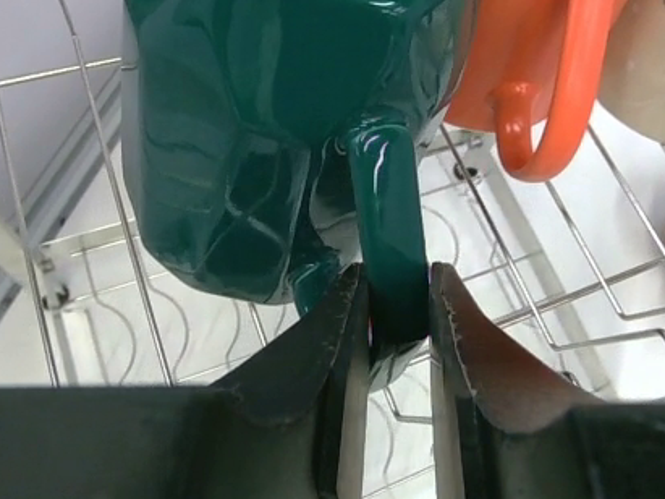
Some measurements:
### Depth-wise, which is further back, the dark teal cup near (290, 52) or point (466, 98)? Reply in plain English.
Depth comparison of the dark teal cup near (290, 52) and point (466, 98): the farther is point (466, 98).

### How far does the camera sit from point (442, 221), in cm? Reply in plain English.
Along the camera's viewing axis, point (442, 221) is 54.2cm out.

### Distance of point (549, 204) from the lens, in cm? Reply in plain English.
The distance from the camera to point (549, 204) is 61.2cm.

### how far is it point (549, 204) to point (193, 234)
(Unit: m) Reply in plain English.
From point (549, 204) to point (193, 234) it is 0.517m.

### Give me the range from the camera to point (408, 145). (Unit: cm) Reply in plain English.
The estimated depth of point (408, 145) from the camera is 12.9cm.

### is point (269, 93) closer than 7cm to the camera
No

